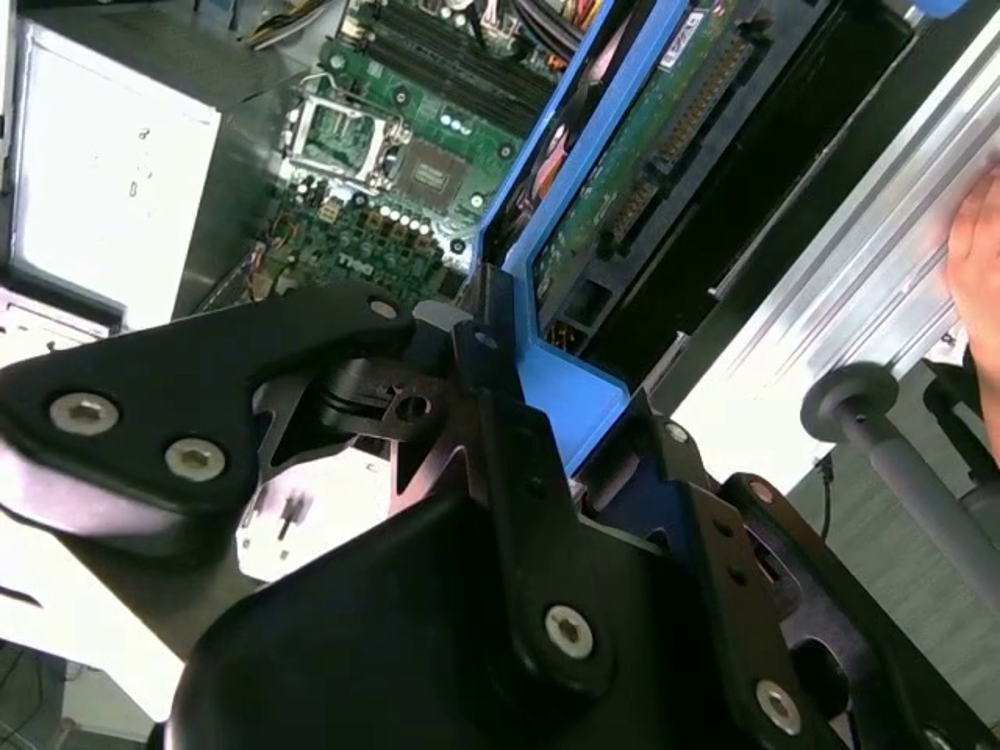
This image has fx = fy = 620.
depth from camera for the small square chip located at column 432, row 175
In inches, please.
16 in, roughly.
